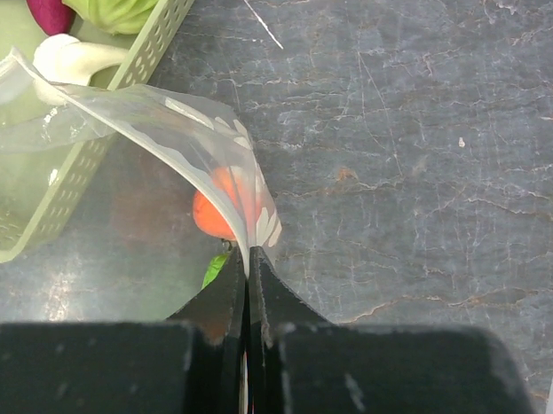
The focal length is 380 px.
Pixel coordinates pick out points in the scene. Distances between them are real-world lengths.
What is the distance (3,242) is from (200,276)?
0.157 meters

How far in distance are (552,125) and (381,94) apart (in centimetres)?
18.6

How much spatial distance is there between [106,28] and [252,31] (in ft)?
0.432

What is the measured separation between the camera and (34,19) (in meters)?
0.326

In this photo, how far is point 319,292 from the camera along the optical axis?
36.6 centimetres

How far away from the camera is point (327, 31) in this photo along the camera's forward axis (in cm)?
37.5

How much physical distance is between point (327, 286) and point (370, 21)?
0.859 ft

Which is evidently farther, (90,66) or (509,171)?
(509,171)

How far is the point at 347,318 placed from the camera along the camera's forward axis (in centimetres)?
37.0

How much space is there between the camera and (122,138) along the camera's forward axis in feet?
1.114

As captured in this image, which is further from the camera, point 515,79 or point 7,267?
point 515,79

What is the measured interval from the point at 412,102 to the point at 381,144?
5.4 centimetres

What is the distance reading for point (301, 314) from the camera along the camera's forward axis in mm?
83

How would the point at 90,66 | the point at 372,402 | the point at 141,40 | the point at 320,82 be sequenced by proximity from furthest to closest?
the point at 320,82, the point at 90,66, the point at 141,40, the point at 372,402

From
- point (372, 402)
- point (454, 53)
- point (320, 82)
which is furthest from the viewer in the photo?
point (454, 53)

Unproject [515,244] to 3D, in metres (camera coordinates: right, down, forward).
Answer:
(0.240, 0.038, 0.401)

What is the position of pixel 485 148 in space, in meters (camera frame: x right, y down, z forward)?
(0.210, -0.059, 0.398)

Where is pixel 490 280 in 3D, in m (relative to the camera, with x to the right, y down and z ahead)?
(0.213, 0.074, 0.395)

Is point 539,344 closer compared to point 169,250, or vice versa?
point 169,250

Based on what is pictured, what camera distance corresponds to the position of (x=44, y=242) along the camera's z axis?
1.068 feet

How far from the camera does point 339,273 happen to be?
14.56 inches

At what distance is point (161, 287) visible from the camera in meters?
0.342

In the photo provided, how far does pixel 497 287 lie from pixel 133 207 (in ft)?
1.194
